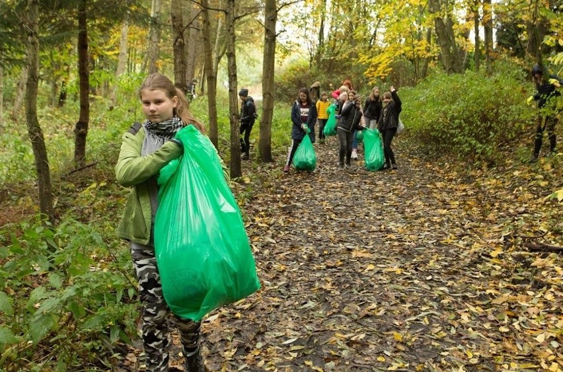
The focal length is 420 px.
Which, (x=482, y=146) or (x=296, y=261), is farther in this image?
(x=482, y=146)

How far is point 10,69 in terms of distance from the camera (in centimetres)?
721

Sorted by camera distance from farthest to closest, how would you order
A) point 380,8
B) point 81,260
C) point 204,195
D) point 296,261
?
point 380,8, point 296,261, point 81,260, point 204,195

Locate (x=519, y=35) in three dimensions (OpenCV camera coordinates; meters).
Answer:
(8.15, -5.16, 14.34)

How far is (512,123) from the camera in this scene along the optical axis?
8914 mm

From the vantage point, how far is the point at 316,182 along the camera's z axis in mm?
8977

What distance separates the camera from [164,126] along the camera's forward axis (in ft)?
8.35

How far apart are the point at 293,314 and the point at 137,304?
143 cm

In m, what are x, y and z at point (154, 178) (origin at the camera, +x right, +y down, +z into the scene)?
(-0.75, -0.05, 2.48)

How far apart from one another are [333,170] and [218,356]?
7.16 m

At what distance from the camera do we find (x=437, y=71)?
18969mm

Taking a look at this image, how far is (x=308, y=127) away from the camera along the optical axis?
30.7ft

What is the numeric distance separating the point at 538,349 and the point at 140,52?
3210 cm

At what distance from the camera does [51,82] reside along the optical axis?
20.8 meters

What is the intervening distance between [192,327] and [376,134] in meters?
7.87

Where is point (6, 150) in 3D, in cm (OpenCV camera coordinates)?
(-789, -100, 1202)

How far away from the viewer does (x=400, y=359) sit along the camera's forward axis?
3281 mm

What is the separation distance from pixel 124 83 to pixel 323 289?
6571mm

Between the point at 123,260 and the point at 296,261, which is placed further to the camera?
the point at 296,261

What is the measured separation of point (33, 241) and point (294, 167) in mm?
7088

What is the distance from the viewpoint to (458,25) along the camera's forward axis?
14.5 m

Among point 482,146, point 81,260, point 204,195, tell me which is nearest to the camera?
point 204,195

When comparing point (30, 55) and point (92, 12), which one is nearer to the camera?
point (30, 55)
